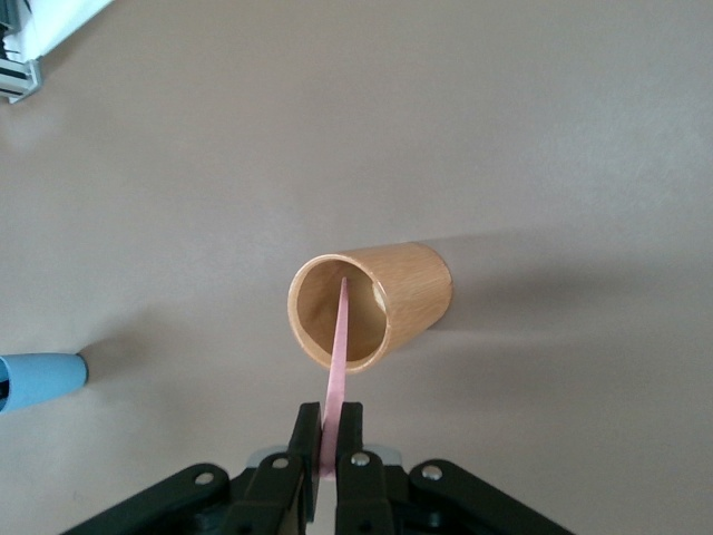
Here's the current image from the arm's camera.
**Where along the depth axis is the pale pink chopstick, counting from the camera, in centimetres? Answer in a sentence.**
The range from the camera to the pale pink chopstick is 22.5 cm.

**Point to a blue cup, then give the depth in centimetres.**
(46, 380), 60.8 cm

